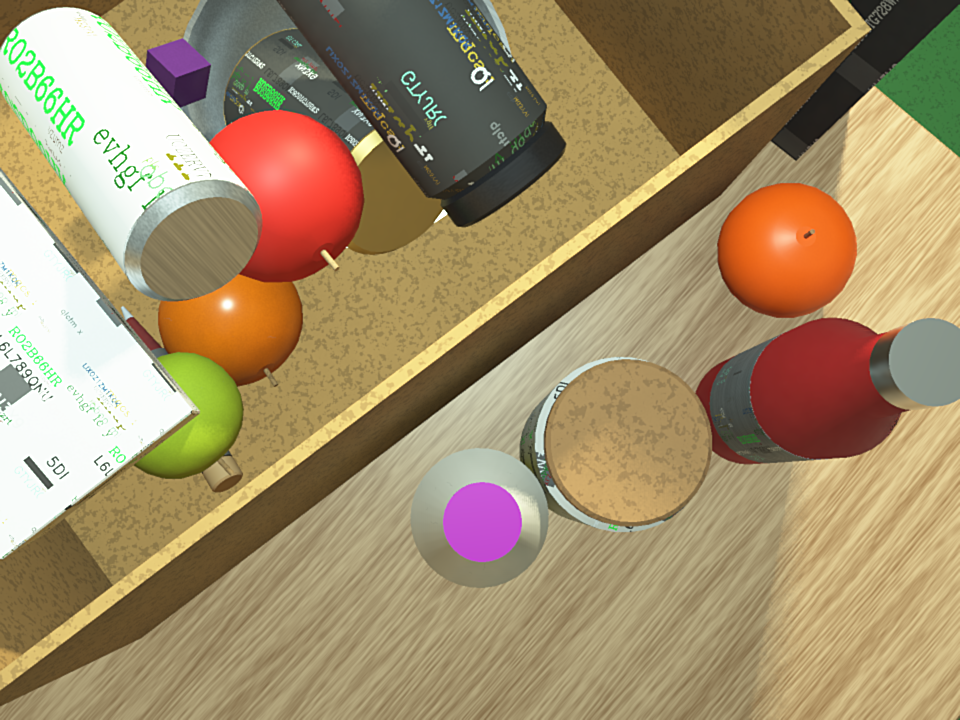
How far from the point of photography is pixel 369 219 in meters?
0.498

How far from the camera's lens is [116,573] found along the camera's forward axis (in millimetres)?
564

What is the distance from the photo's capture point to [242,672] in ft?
1.845

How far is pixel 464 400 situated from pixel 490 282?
0.067m

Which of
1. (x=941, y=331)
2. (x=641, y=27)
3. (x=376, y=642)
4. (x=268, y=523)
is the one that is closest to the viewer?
(x=941, y=331)

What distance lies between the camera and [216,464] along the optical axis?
0.514 m

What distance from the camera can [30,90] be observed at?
405mm

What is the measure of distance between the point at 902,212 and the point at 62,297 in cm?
45.1

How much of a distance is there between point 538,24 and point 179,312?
26.3cm

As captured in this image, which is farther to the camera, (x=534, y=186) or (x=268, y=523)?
(x=534, y=186)

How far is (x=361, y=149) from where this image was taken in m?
0.472

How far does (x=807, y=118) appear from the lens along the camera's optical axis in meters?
0.553

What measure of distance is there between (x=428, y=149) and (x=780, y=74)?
152 millimetres

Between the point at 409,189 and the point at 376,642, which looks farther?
the point at 376,642

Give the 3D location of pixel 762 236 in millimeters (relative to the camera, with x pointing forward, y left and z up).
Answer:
(533, -143, 62)

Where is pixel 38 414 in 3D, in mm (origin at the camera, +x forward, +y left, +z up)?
(380, 159, -20)

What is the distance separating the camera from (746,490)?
0.579m
